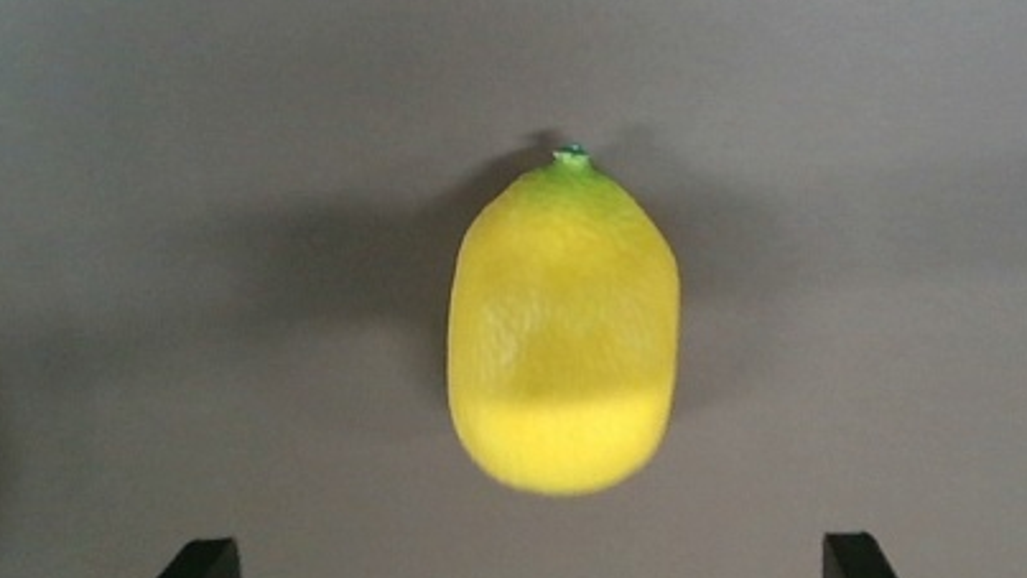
The width across the lemon works out to 6 cm.
